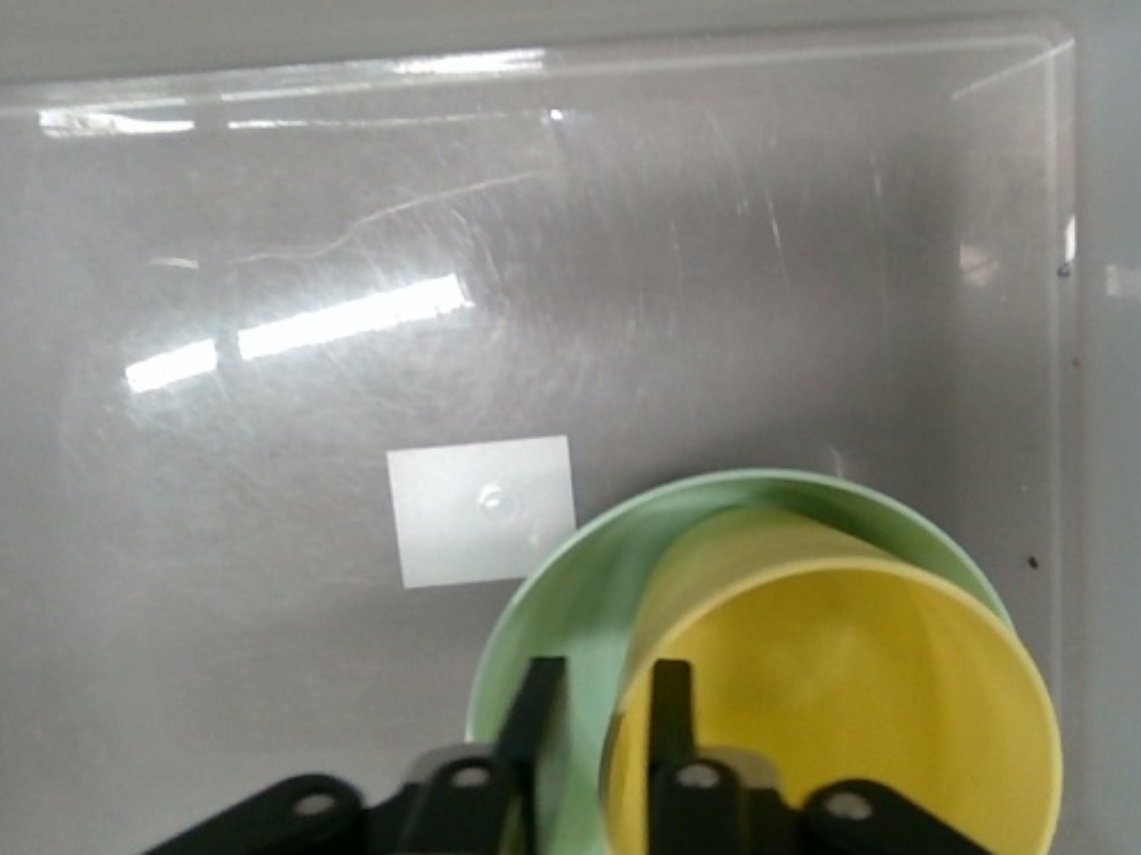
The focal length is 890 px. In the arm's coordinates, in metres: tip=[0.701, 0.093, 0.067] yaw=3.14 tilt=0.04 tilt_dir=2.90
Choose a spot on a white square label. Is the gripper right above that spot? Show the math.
White square label: at (481, 510)
Where the gripper would land: (605, 747)
Error right in the picture ≈ -0.032 m
Error up in the picture ≈ 0.032 m
Picture right, in the arm's axes = (cos(yaw), sin(yaw)) = (cos(3.14), sin(3.14)) = (-1.000, 0.002)
Picture up, in the arm's axes = (-sin(yaw), cos(yaw)) = (-0.002, -1.000)
Move = error right × picture right + error up × picture up = -0.032 × (-1.000, 0.002) + 0.032 × (-0.002, -1.000) = (0.032, -0.032) m
Goal = tip + move = (0.701, 0.093) + (0.032, -0.032) = (0.733, 0.061) m
Distance to move = √(0.032² + (-0.032)²) = 0.045 m
Lined up (within 0.02 m)? 0.045 ≥ 0.02, so no
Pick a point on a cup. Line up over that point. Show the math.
Cup: at (863, 702)
Where the gripper would land: (605, 747)
Error right in the picture ≈ 0.060 m
Error up in the picture ≈ -0.013 m, ignoring height (the point only appears above the landing spot because of the viewpoint)
Picture right, in the arm's axes = (cos(yaw), sin(yaw)) = (cos(3.14), sin(3.14)) = (-1.000, 0.002)
Picture up, in the arm's axes = (-sin(yaw), cos(yaw)) = (-0.002, -1.000)
Move = error right × picture right + error up × picture up = 0.060 × (-1.000, 0.002) + (-0.013) × (-0.002, -1.000) = (-0.060, 0.013) m
Goal = tip + move = (0.701, 0.093) + (-0.060, 0.013) = (0.641, 0.106) m
Distance to move = √((-0.060)² + 0.013²) = 0.061 m
Lined up already (within 0.02 m)? 0.061 ≥ 0.02, so no
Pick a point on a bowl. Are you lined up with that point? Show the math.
Bowl: at (565, 609)
Where the gripper would land: (605, 747)
Error right in the picture ≈ -0.010 m
Error up in the picture ≈ 0.012 m
Picture right, in the arm's axes = (cos(yaw), sin(yaw)) = (cos(3.14), sin(3.14)) = (-1.000, 0.002)
Picture up, in the arm's axes = (-sin(yaw), cos(yaw)) = (-0.002, -1.000)
Move = error right × picture right + error up × picture up = -0.010 × (-1.000, 0.002) + 0.012 × (-0.002, -1.000) = (0.010, -0.012) m
Goal = tip + move = (0.701, 0.093) + (0.010, -0.012) = (0.711, 0.081) m
Distance to move = √(0.010² + (-0.012)²) = 0.016 m
Lined up (within 0.02 m)? 0.016 < 0.02, so yes
